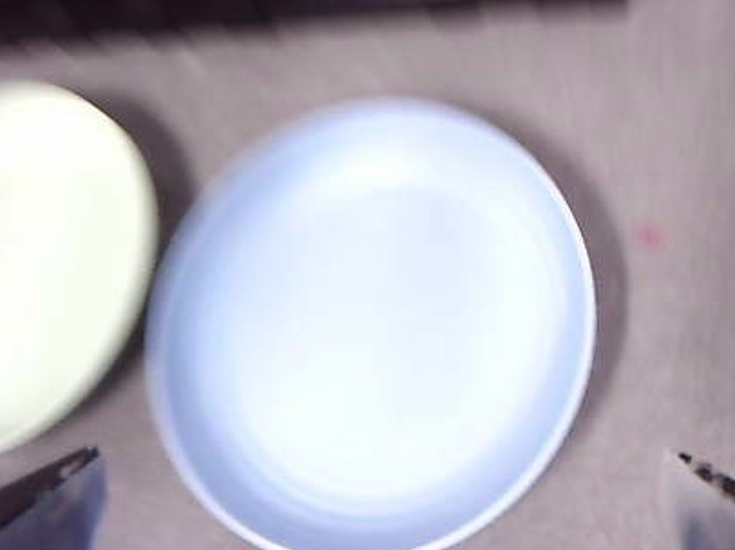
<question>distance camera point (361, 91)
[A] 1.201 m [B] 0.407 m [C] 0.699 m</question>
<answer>[B] 0.407 m</answer>
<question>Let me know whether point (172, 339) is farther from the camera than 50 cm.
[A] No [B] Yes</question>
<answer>[A] No</answer>
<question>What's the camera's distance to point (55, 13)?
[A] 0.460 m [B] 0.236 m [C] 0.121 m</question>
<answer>[A] 0.460 m</answer>
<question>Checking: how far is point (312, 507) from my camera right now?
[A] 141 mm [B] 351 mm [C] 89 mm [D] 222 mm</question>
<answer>[B] 351 mm</answer>
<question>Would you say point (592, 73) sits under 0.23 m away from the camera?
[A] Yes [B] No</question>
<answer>[B] No</answer>
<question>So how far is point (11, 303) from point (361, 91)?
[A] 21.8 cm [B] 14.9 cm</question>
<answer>[A] 21.8 cm</answer>
